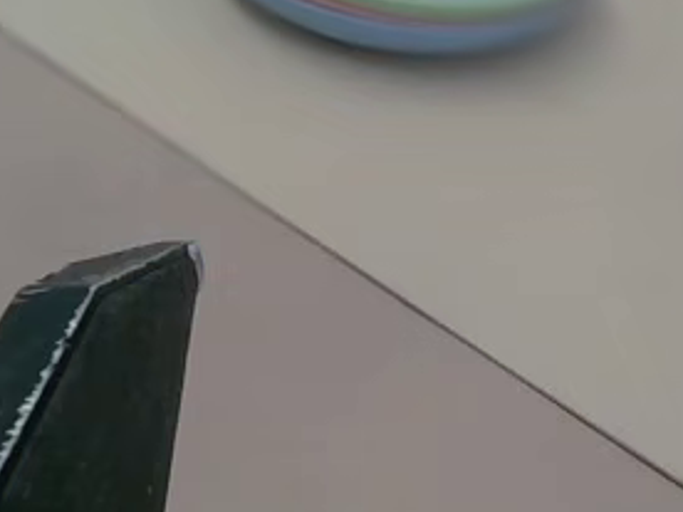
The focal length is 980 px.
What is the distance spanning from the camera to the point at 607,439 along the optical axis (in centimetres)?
30.0

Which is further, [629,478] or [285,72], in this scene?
[285,72]

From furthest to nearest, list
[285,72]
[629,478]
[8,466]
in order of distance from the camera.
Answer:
[285,72] → [629,478] → [8,466]

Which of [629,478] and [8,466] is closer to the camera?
[8,466]

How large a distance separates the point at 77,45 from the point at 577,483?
27.8 centimetres

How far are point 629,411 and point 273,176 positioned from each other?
15.7 cm

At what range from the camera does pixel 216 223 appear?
0.355m

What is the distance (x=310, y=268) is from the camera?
0.343 metres

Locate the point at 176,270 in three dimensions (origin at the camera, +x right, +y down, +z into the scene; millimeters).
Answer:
(-16, 1, 96)

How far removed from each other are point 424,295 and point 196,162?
4.17 inches

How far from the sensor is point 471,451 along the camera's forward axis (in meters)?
0.292

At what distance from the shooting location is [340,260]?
0.346 meters

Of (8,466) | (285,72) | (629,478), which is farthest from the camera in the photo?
(285,72)

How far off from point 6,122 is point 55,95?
2.4 cm

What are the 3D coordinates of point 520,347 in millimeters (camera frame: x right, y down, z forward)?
(59, 30, 322)

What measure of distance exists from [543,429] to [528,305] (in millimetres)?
52

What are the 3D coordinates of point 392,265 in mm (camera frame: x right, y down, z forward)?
(18, 3, 345)

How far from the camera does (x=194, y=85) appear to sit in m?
0.411

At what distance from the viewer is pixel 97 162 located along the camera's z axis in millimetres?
374

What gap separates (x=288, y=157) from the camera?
384mm

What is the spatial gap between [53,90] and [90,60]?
24mm

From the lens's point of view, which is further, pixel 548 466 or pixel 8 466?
pixel 548 466

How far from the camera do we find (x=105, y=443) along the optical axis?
0.075m
